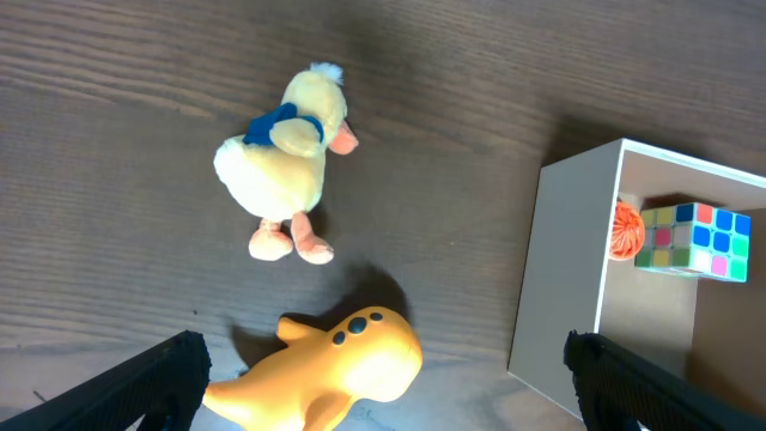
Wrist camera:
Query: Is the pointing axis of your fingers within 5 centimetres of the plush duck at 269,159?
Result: no
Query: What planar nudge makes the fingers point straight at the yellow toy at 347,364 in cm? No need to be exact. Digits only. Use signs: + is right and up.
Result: (-2, -13)
